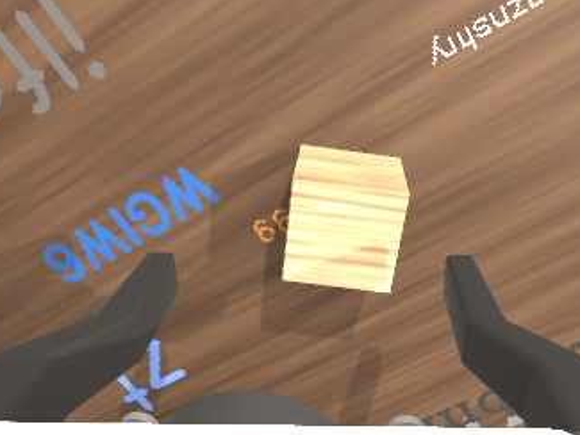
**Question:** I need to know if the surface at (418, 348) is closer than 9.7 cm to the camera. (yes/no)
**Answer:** no

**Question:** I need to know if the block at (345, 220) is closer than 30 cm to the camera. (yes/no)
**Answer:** yes

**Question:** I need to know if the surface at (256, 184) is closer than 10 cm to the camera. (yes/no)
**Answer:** no

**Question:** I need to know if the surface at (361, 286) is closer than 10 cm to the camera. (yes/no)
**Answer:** no

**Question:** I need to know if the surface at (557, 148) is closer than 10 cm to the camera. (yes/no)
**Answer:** no

